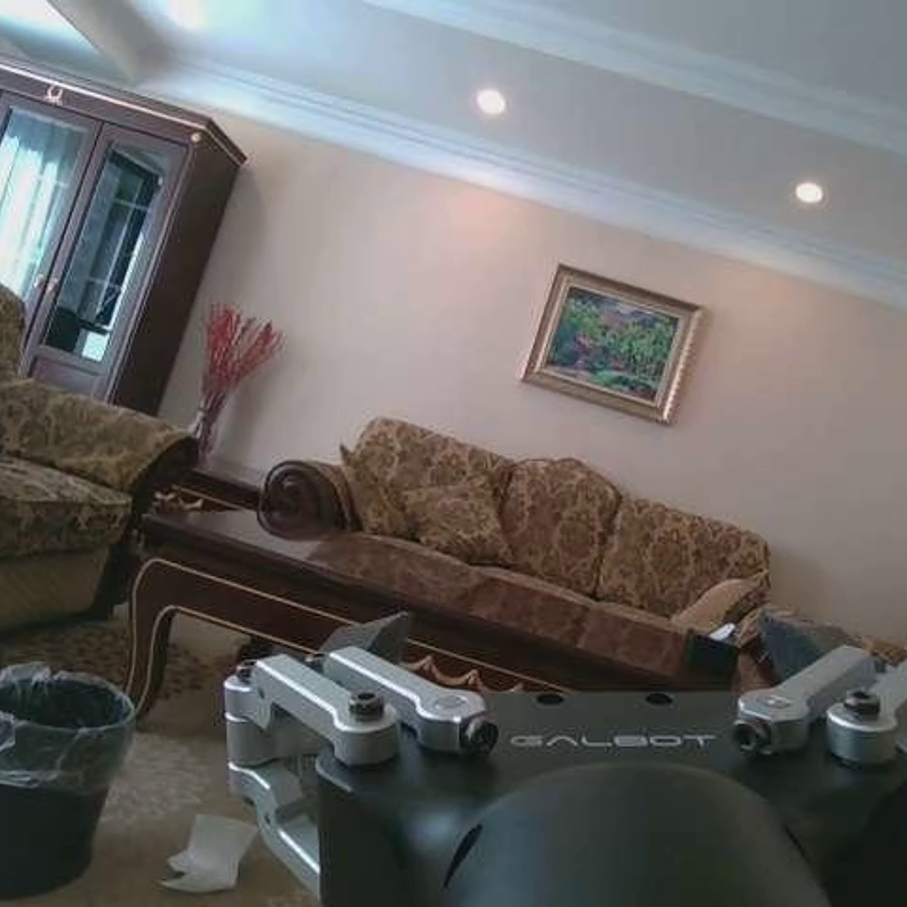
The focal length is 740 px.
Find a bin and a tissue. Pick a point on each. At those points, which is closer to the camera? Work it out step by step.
Bin: pixel (33, 771), depth: about 108.2 cm
Tissue: pixel (208, 851), depth: about 126.6 cm
Compare the depths: 108.2 < 126.6
Closer to the camera: bin
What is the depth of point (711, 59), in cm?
283.8
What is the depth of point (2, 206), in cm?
353.6
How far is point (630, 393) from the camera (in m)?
3.77
